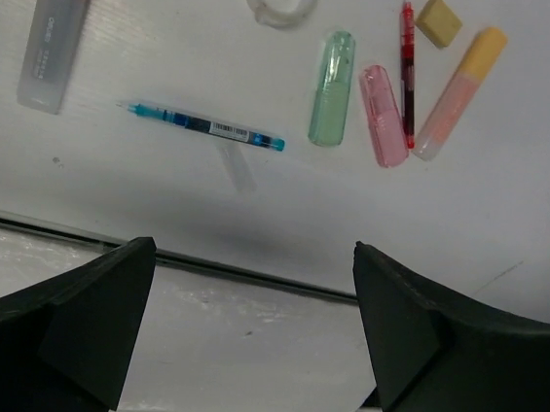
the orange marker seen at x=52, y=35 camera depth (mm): 229
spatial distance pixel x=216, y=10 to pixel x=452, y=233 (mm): 300
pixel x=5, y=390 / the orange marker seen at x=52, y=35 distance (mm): 231
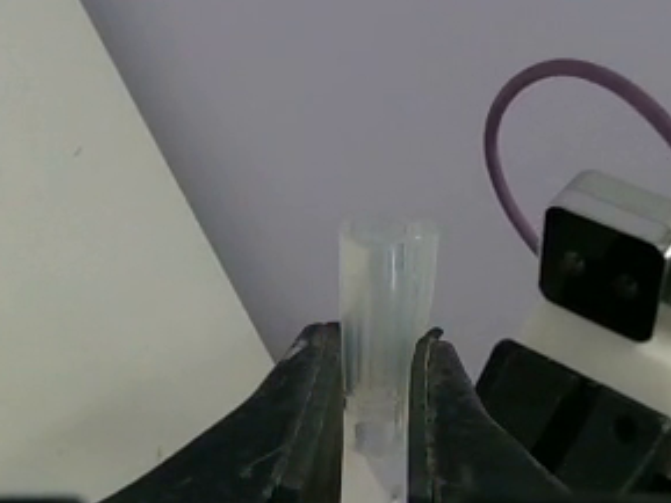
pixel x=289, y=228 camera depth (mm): 893
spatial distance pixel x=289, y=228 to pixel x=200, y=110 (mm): 146
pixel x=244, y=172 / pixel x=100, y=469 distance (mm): 361
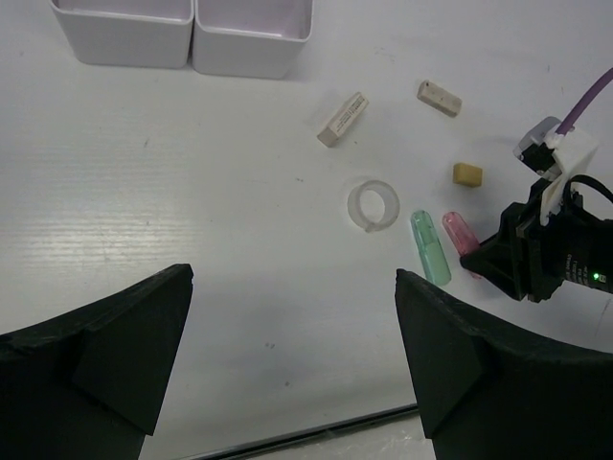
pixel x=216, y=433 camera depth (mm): 326
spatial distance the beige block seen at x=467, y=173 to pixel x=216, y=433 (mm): 374
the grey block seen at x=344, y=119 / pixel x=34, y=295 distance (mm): 302
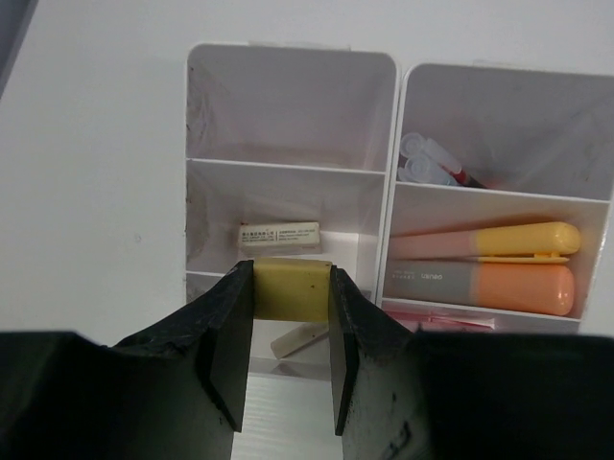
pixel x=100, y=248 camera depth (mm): 286
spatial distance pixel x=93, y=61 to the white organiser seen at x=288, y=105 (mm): 234
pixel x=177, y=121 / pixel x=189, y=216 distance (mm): 159
